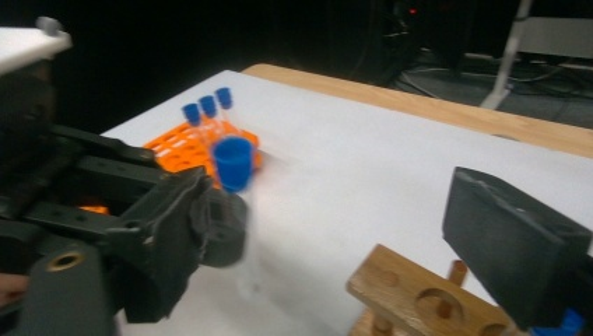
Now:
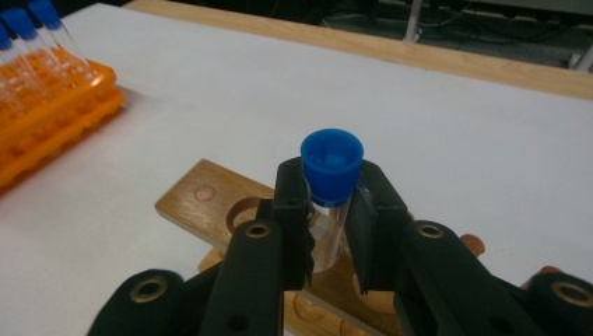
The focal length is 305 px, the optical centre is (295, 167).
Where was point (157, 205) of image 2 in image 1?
[349, 283]
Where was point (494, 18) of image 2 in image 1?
out of view
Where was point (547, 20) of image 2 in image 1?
out of view
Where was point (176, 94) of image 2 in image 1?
[302, 158]
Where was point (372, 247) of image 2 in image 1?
on the gripper
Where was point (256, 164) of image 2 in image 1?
[385, 235]
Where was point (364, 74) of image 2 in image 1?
[482, 151]
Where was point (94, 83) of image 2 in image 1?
hidden
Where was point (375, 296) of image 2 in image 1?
out of view
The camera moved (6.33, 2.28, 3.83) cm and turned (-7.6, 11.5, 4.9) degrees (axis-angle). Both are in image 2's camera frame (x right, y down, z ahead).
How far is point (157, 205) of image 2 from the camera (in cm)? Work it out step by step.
Match in image 1: (349, 283)
Lens distortion: small
Without the rotation = (349, 283) rotated by (7.6, -11.5, -4.9) degrees = (294, 235)
Shift in x = 294 − 157 = 137 px
Pixels from centre = 294 − 295 = -1 px
Depth = (focal length × move right − pixels from centre × move ahead) / shift = (305 × 6.33 − (-1) × 3.83) / 137 = (1930.65 − (-3.83)) / 137 = 1934.48 / 137 = 14.1 cm
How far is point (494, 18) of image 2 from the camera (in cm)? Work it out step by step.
Match in image 1: out of view, so can't triangulate
Depth by eye ≈ 174.5 cm
